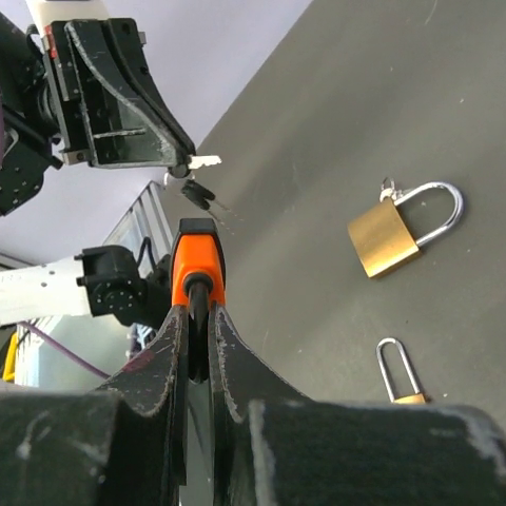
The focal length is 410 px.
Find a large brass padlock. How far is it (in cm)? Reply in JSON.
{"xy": [385, 245], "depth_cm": 37.6}
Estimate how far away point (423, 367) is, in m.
0.333
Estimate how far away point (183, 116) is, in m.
0.740
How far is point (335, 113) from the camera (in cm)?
50.5
